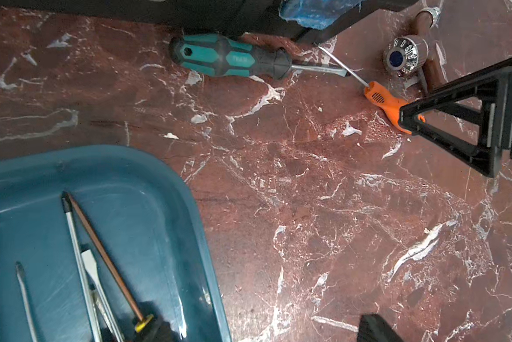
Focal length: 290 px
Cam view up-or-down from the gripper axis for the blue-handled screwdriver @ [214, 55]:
up
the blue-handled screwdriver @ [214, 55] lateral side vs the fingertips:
left
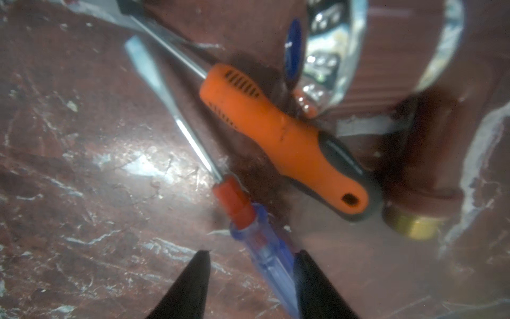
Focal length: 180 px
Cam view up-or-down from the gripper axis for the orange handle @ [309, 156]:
up
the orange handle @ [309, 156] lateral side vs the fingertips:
right
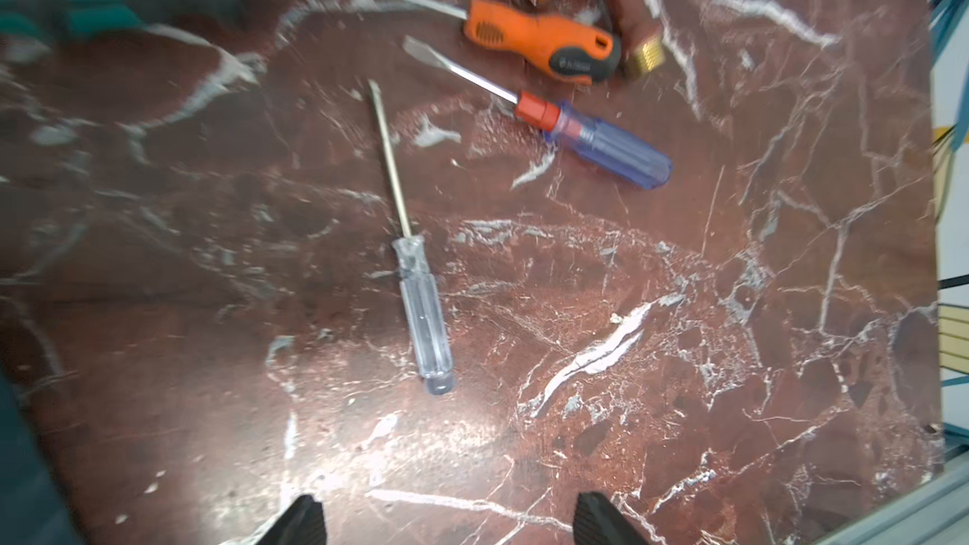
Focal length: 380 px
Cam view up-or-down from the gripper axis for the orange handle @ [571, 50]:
up
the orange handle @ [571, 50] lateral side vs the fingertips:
right
